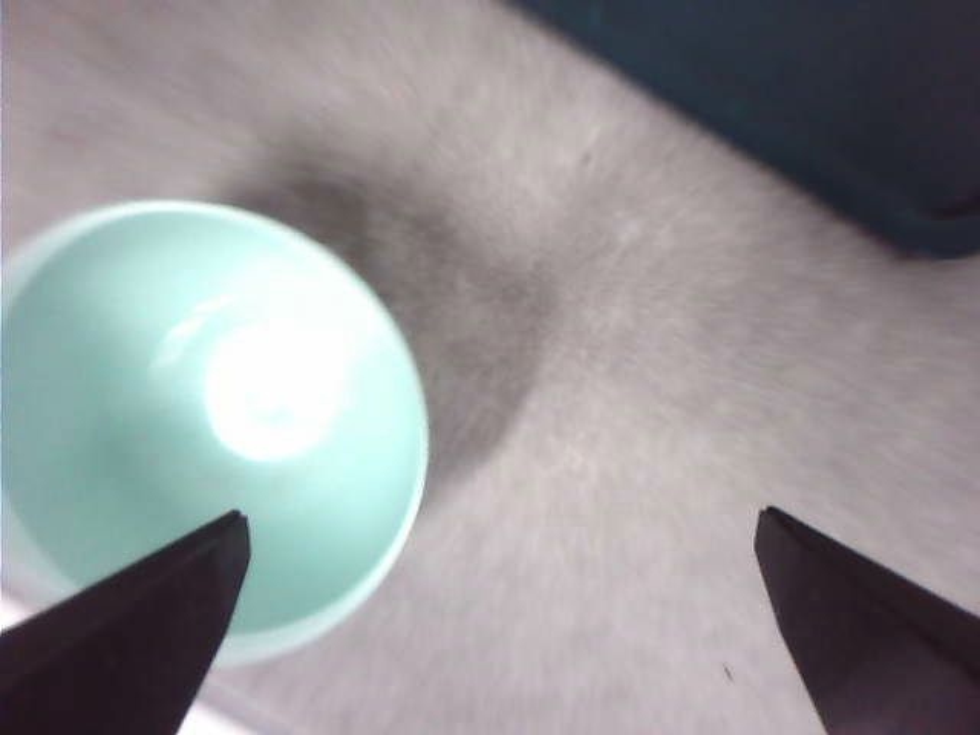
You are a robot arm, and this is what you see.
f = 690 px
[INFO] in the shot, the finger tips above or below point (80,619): above
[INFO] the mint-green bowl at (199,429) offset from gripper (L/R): left 3.9 inches
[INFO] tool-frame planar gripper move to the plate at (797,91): right 3.4 inches and up 2.9 inches
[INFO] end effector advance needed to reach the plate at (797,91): 4.5 inches
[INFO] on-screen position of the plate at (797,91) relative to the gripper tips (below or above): above
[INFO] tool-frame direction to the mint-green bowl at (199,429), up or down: down
